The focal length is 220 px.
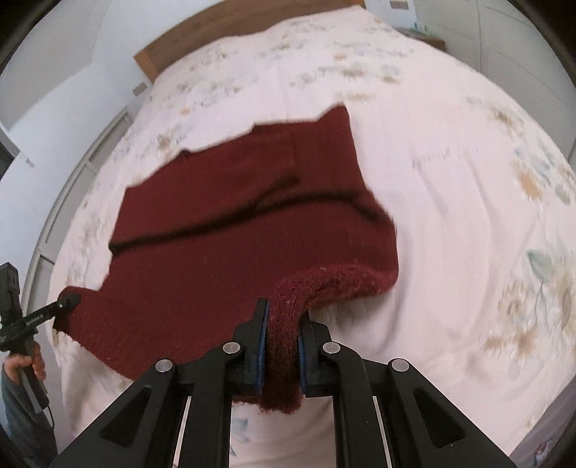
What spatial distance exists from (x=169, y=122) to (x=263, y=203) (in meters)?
0.678

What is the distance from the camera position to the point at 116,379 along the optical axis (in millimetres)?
227

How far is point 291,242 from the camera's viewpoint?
0.813 feet

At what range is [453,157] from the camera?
9.07 inches

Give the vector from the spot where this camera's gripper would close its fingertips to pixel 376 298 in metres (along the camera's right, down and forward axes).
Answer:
(0.088, 0.014, 0.069)

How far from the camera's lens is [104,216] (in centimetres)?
49.3

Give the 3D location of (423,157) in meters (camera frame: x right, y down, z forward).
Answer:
(0.194, -0.123, 0.246)

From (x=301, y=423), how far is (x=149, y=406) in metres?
0.173

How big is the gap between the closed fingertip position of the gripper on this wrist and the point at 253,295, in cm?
11.3

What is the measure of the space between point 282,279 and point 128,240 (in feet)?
1.097

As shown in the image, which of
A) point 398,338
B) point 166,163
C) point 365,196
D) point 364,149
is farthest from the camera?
point 166,163

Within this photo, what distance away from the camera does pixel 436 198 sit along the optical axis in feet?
0.711

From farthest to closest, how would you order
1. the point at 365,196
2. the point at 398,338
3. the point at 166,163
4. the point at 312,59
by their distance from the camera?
the point at 312,59, the point at 166,163, the point at 365,196, the point at 398,338

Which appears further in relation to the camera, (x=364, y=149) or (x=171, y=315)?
(x=364, y=149)

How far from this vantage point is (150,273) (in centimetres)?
30.6

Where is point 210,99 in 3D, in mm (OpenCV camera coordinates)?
(-257, -517, 625)

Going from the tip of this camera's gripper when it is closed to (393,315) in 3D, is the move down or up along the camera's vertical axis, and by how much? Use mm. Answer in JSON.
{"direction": "down", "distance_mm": 29}

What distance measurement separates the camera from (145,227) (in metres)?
0.361

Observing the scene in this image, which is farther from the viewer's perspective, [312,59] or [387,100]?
[312,59]

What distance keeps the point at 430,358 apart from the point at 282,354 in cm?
15.9

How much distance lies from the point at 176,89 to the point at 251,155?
1068 millimetres

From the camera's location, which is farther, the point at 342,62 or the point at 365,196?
the point at 342,62

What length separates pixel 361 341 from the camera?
0.613 feet

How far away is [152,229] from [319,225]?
0.296 meters

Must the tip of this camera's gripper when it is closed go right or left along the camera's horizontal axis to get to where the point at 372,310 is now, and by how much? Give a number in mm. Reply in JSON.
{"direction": "right", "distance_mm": 83}

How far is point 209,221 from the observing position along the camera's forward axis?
1.008ft

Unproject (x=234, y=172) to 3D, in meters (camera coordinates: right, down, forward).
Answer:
(-0.081, -0.119, 0.340)
